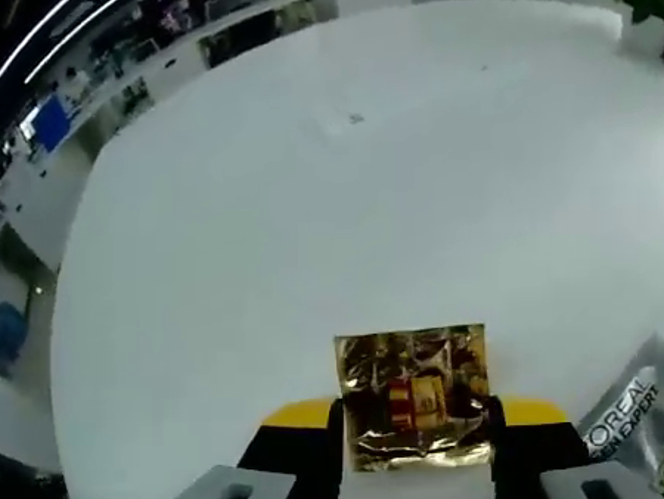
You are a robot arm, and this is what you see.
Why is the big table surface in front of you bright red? The big table surface is not red; it is white or pale grey.
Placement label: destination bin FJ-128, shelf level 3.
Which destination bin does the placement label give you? The label gives destination bin FJ-128.
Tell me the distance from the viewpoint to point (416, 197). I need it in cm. Roughly 22.2 cm from the viewpoint.
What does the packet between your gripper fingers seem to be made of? Shiny metallic foil or foil-like plastic
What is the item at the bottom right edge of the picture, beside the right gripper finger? A silver L'Oreal Men Expert package
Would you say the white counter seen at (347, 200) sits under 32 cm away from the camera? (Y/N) Y
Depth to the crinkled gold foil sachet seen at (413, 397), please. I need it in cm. About 11.1 cm.
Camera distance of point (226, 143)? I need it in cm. The depth is 35.4 cm.
